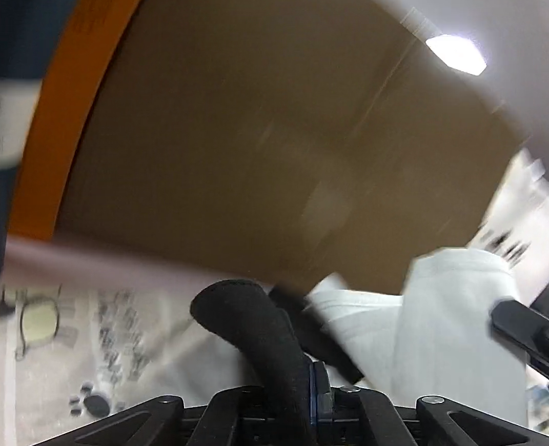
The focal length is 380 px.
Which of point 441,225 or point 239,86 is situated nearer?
point 239,86

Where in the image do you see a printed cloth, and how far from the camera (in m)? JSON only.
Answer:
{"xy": [47, 351], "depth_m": 0.156}

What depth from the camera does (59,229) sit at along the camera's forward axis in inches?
10.13

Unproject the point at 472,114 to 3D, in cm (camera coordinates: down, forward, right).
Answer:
(-11.6, 33.9, 19.4)

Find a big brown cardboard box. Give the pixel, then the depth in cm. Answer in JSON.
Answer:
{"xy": [278, 131], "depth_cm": 28.5}

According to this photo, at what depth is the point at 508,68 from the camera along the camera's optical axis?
3.373 metres

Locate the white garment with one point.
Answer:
(447, 326)

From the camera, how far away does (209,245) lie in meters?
0.308

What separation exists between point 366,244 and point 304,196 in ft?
0.292

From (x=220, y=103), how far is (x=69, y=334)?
0.584 feet

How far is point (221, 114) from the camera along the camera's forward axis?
0.264 meters

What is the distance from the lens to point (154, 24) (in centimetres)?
22.1

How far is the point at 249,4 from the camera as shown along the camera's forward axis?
23.6 centimetres

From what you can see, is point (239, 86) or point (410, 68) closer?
point (239, 86)

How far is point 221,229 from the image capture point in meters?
0.305

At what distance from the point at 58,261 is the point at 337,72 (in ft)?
0.799

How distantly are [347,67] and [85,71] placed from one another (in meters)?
0.190

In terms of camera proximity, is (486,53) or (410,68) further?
(486,53)

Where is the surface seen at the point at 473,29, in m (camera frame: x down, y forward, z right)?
(-2.024, 3.113, 1.905)

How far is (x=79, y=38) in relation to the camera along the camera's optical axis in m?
0.197
